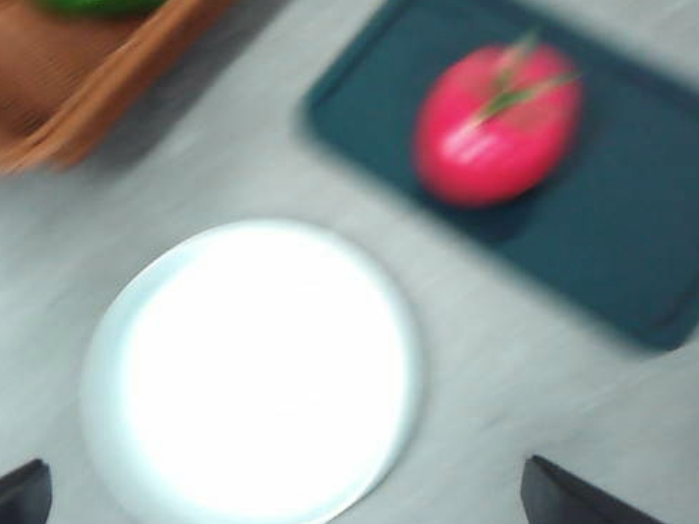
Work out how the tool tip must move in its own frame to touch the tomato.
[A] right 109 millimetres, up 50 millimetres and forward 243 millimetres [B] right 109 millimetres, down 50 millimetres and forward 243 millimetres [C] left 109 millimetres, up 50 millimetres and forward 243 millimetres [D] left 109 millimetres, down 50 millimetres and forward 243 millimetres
A
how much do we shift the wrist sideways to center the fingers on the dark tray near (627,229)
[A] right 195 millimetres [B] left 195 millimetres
A
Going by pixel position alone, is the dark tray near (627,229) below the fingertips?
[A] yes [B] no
B
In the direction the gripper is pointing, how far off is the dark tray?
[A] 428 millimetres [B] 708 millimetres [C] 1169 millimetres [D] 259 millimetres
D
